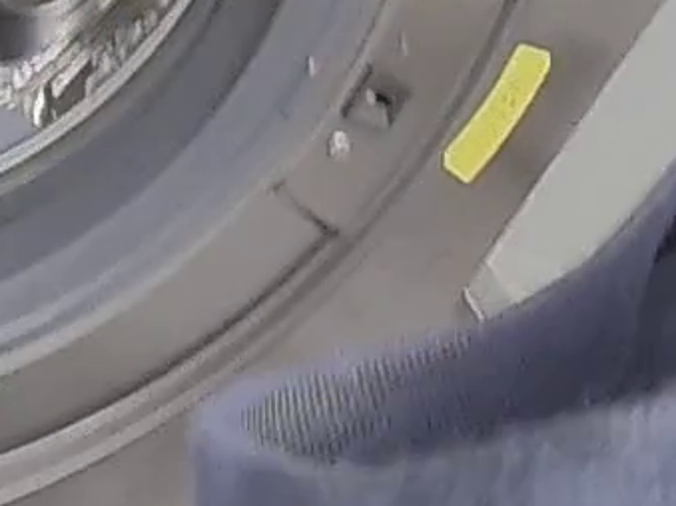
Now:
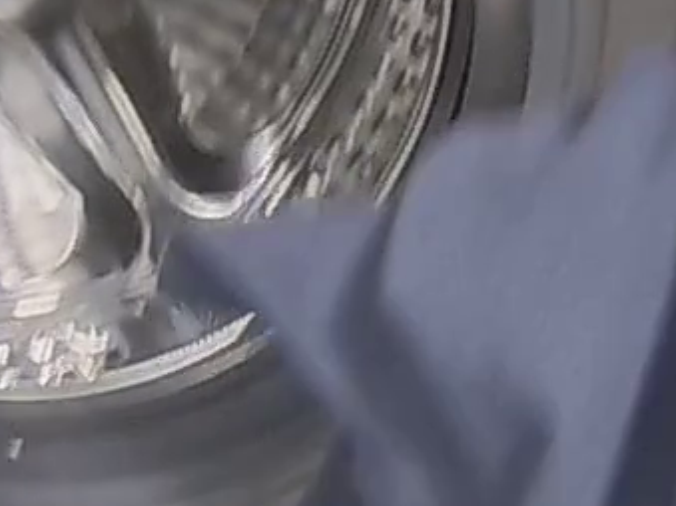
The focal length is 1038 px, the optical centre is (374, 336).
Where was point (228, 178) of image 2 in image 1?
[16, 44]
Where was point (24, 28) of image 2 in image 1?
out of view
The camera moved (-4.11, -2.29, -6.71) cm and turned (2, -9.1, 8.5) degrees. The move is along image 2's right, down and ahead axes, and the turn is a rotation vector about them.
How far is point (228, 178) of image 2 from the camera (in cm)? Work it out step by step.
In image 1: (16, 44)
Lens distortion: too large to triangulate
Depth by eye ≈ 66.9 cm
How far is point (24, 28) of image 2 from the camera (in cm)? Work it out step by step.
In image 1: out of view, so can't triangulate
Depth by eye ≈ 55.2 cm
